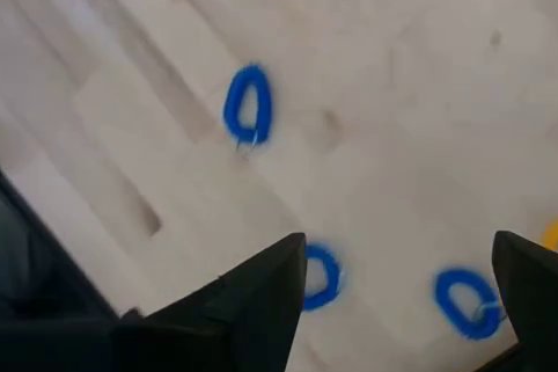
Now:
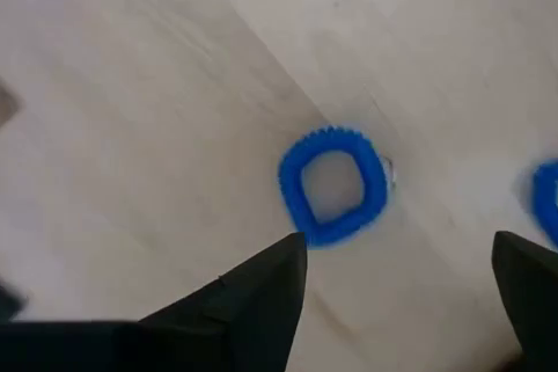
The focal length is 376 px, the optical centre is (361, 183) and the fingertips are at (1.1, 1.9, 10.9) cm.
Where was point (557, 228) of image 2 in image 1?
[451, 314]
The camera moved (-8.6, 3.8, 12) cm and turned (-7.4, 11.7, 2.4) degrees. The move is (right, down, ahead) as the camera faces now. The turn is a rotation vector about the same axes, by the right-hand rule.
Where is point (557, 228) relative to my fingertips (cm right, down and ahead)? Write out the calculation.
Match in image 1: (451, 314)
Lens distortion: small
With the camera's turn undone = (451, 314) rotated by (7.4, -11.7, -2.4) degrees = (375, 257)
Shift in x = 375 − 557 = -182 px
Pixels from centre = 375 − 361 = 14 px
Depth = (focal length × move right − pixels from centre × move ahead) ÷ shift = (376 × (-8.6) − 14 × 12) ÷ (-182) = (-3233.6 − 168) ÷ (-182) = -3401.6 ÷ (-182) = 18.7 cm
Right of the camera = (x − centre x) × depth ÷ focal length = (557 − 361) × 18.7 ÷ 376 = 9.7 cm
Down from the camera = (y − centre y) × depth ÷ focal length = (228 − 183) × 18.7 ÷ 376 = 2.2 cm
Offset = (right, down, depth) − fingertips = (9.7, 2.2, 18.7) − (1.1, 1.9, 10.9) = (8.6, 0.3, 7.8) cm
Would the fingertips close on that exact spot? no
